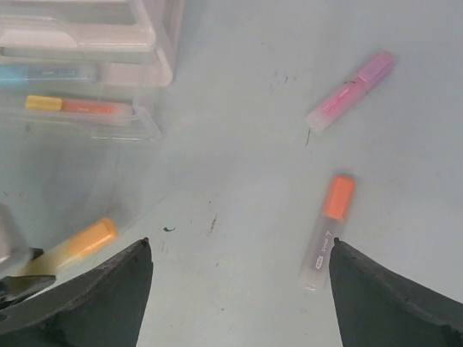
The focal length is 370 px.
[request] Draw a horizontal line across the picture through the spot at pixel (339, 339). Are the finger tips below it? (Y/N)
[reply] N
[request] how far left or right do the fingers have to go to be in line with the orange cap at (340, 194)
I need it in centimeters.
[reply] 9.8 cm to the right
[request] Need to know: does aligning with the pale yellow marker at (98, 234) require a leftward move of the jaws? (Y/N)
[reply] Y
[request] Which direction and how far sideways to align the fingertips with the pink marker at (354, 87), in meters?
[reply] 0.121 m to the right
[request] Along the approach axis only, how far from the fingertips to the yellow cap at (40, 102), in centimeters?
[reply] Roughly 25.5 cm
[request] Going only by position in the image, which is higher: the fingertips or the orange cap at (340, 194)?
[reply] The orange cap at (340, 194)
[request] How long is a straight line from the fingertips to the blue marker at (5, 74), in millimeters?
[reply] Roughly 398 mm
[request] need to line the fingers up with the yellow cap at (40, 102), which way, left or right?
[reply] Left
